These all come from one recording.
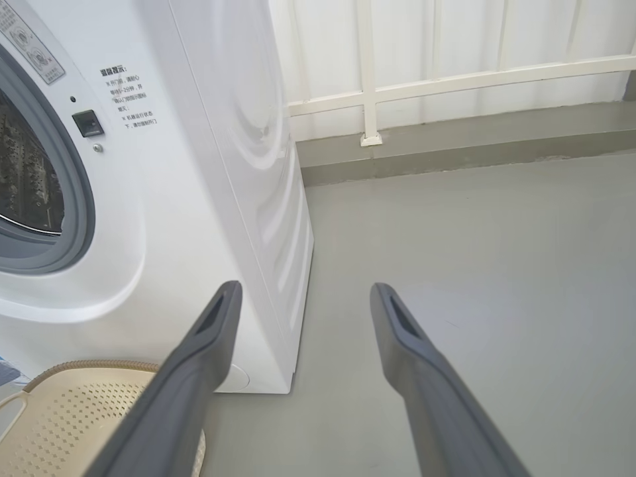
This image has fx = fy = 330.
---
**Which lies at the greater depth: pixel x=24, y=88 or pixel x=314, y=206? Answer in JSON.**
{"estimate": "pixel x=314, y=206"}

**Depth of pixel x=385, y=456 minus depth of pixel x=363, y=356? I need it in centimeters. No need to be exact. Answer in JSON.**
{"estimate_cm": -13}

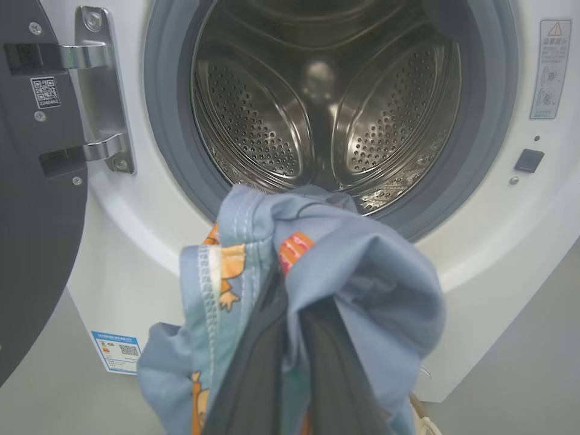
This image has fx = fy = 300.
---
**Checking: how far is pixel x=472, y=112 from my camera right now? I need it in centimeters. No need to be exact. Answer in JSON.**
{"estimate_cm": 25}

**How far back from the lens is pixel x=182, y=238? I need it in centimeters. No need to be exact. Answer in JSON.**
{"estimate_cm": 34}

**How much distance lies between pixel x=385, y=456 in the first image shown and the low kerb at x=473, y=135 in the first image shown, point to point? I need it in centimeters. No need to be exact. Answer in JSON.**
{"estimate_cm": 89}

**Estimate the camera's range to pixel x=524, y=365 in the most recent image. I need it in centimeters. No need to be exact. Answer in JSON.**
{"estimate_cm": 58}

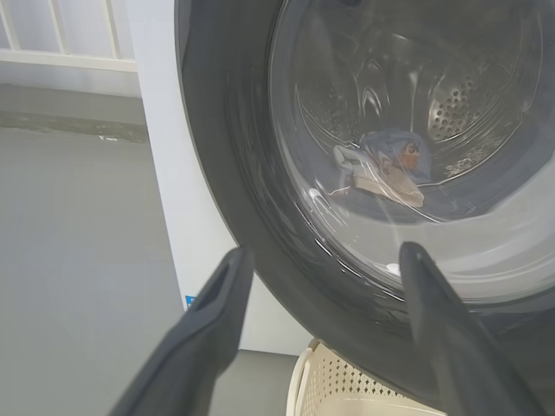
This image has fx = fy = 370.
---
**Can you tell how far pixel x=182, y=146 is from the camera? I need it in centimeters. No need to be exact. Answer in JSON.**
{"estimate_cm": 43}

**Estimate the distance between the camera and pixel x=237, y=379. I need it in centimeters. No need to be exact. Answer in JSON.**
{"estimate_cm": 60}

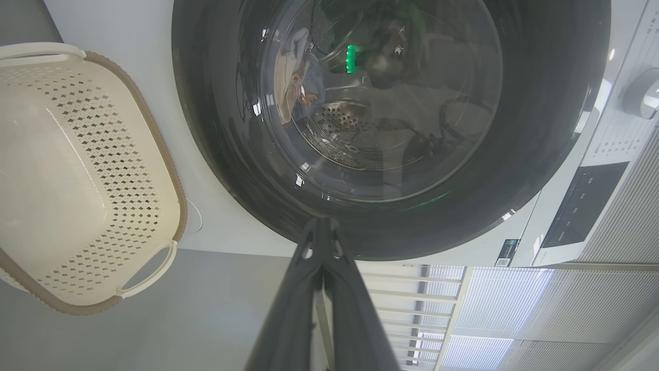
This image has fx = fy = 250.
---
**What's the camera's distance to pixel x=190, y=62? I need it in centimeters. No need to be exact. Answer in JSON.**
{"estimate_cm": 29}

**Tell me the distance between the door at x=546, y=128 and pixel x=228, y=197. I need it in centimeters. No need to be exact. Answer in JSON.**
{"estimate_cm": 45}

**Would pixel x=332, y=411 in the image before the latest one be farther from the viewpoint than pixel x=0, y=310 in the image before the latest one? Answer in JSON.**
{"estimate": false}

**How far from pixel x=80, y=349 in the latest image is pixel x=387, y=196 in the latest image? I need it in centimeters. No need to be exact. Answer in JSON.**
{"estimate_cm": 53}

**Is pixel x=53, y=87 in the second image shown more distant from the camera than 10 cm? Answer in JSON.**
{"estimate": true}

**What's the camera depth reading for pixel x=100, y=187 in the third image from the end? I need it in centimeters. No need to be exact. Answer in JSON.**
{"estimate_cm": 30}

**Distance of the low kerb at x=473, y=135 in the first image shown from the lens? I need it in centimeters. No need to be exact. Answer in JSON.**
{"estimate_cm": 98}

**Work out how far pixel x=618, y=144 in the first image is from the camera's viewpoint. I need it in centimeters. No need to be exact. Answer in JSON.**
{"estimate_cm": 91}

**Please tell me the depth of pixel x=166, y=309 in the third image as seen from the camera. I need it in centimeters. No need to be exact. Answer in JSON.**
{"estimate_cm": 70}

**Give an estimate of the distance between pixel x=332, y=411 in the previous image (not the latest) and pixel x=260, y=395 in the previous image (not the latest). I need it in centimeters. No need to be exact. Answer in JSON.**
{"estimate_cm": 11}

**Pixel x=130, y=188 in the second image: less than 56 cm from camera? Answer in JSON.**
{"estimate": true}

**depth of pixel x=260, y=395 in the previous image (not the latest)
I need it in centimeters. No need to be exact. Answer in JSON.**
{"estimate_cm": 58}

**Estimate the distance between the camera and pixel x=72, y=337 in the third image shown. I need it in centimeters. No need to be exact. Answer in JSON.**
{"estimate_cm": 67}

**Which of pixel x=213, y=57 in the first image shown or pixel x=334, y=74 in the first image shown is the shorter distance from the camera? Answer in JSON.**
{"estimate": "pixel x=213, y=57 in the first image shown"}

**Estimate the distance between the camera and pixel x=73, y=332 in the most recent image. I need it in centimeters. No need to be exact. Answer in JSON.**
{"estimate_cm": 36}

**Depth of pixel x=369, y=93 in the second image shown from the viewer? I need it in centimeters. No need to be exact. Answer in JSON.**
{"estimate_cm": 51}

